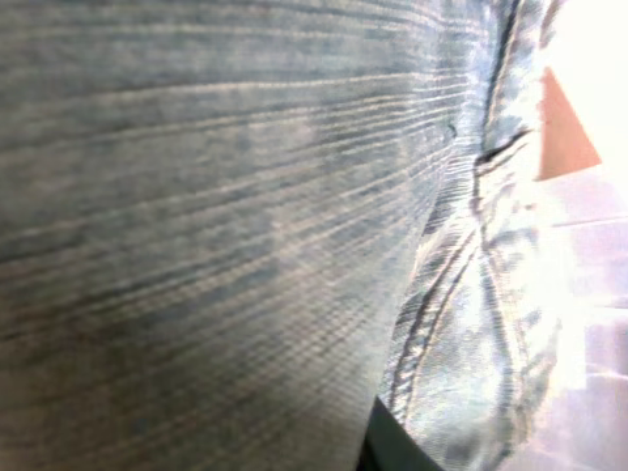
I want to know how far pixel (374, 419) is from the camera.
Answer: 0.068 m.
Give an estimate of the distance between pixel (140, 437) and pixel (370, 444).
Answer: 0.032 m.
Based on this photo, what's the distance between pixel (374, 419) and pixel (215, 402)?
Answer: 0.027 m.
